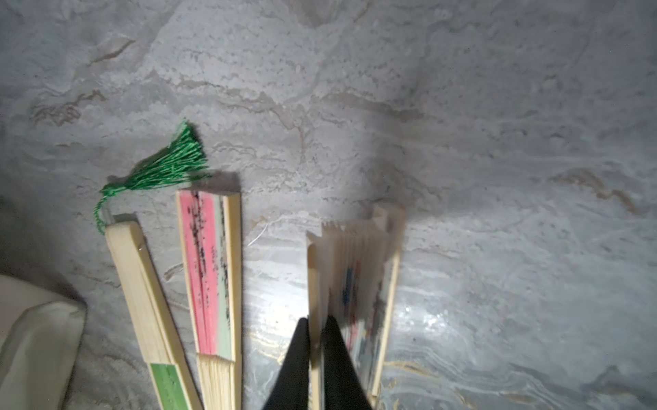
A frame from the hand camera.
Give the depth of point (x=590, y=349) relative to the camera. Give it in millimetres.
About 104 mm.
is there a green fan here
yes
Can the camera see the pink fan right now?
yes
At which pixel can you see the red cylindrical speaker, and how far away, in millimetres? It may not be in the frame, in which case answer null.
null
